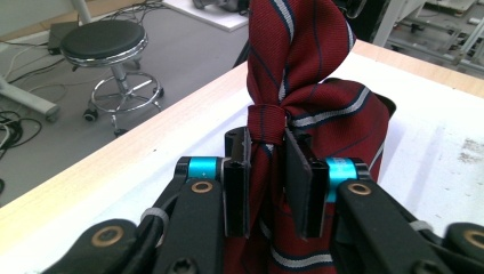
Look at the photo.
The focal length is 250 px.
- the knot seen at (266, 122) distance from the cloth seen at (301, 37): 0.037 m
